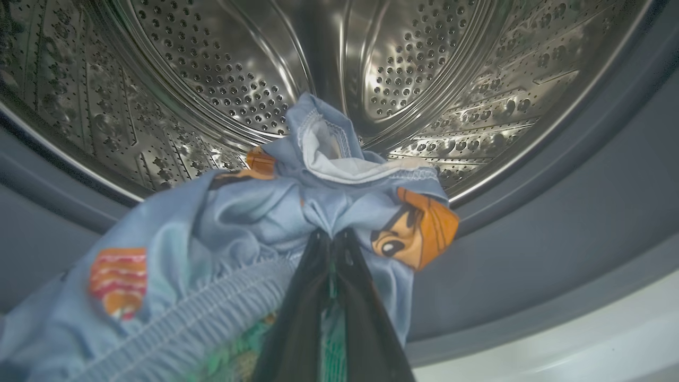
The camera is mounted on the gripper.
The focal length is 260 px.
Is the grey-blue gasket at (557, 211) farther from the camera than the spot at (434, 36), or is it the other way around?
the spot at (434, 36)

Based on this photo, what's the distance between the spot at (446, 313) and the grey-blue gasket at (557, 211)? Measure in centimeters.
7.0 cm

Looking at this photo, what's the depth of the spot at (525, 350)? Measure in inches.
5.5 in

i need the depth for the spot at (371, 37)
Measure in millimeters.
341 mm

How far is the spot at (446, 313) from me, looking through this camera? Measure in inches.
5.0 in

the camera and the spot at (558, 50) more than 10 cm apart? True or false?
true

